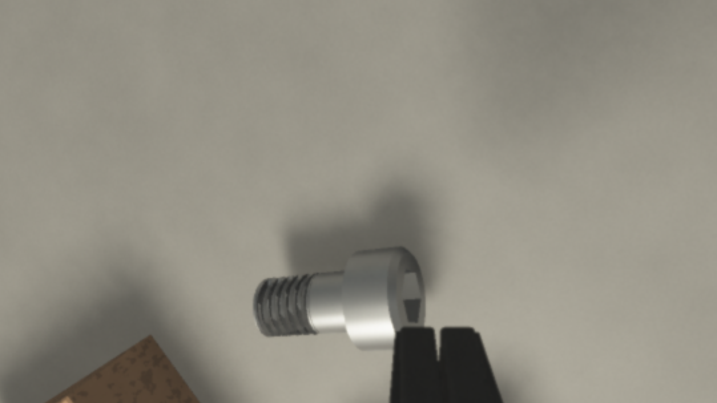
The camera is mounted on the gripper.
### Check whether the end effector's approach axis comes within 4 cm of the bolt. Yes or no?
Yes

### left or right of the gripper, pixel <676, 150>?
right

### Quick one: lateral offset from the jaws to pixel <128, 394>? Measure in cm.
10.8 to the left

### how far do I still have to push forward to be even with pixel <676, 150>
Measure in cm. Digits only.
3.7

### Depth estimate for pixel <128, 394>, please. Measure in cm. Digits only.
21.1

